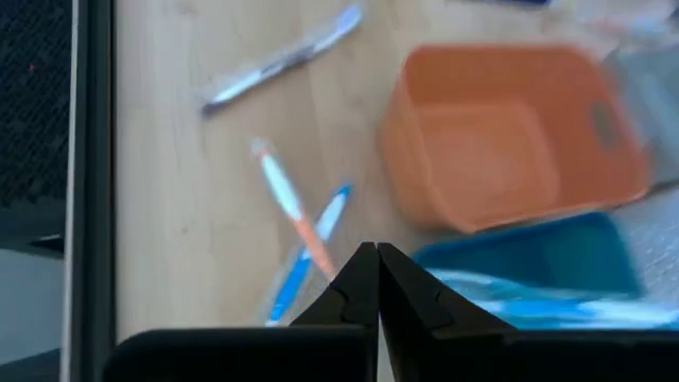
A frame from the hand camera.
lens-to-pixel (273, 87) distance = 30cm
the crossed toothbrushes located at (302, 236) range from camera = 26cm
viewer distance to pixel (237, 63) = 30cm
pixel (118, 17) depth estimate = 28cm
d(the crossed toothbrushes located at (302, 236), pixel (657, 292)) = 34cm
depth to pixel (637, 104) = 42cm
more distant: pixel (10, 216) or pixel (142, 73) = pixel (10, 216)
